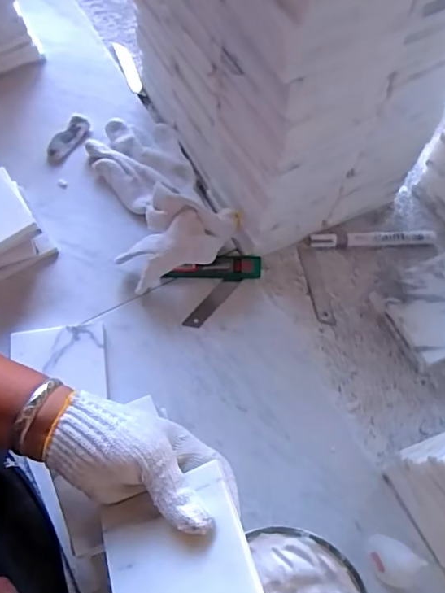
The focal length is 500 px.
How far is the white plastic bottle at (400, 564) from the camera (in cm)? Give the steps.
Edges: (365, 541), (416, 577)
Physical size across the view ≈ 5.5 cm
Size in pixels = √((416 - 365)² + (577 - 541)²) = 62 px
Depth = focal length × physical size / size in pixels = 500 × 5.5 / 62 = 44.4 cm
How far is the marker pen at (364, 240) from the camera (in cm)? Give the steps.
Edges: (309, 240), (436, 238)
Physical size across the view ≈ 14.7 cm
Size in pixels = √((436 - 309)² + (240 - 238)²) = 127 px
Depth = focal length × physical size / size in pixels = 500 × 14.7 / 127 = 57.9 cm
